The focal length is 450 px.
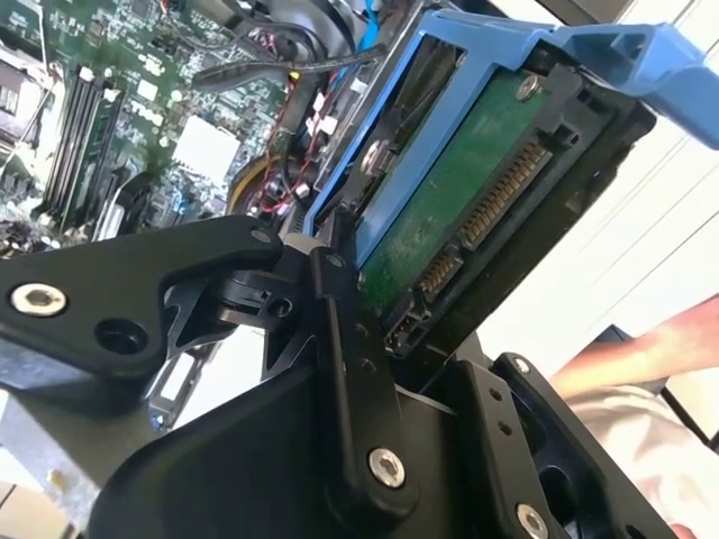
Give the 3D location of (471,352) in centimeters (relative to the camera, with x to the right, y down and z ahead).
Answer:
(3.0, 2.2, 11.7)

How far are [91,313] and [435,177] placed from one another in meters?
0.086

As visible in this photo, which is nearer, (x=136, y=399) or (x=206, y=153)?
(x=136, y=399)

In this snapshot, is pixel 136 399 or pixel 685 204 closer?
pixel 136 399

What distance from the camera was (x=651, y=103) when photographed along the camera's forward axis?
0.246ft

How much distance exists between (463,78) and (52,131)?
390 mm

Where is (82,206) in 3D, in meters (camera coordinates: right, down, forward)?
(-0.246, -0.055, 0.395)

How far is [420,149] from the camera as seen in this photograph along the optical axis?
0.129 meters

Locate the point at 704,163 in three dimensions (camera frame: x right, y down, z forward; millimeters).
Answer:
(303, -91, 384)

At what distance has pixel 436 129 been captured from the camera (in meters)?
0.124

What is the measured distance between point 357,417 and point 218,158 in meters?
0.352

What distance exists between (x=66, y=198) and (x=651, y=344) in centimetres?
68.5

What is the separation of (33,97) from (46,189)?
0.080m

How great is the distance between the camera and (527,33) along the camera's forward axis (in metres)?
0.099

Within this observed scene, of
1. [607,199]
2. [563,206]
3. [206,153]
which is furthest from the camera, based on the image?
[607,199]

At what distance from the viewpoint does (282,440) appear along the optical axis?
69 millimetres

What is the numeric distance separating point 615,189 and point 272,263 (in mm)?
392

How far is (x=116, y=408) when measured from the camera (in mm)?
66

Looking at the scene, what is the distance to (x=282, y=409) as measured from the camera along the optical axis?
0.074 meters

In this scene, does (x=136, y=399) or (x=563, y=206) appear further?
(x=563, y=206)

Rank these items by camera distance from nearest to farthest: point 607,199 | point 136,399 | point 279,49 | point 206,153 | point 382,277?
point 136,399 → point 382,277 → point 279,49 → point 206,153 → point 607,199

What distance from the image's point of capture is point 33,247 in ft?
1.415

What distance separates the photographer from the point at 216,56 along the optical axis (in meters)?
0.345
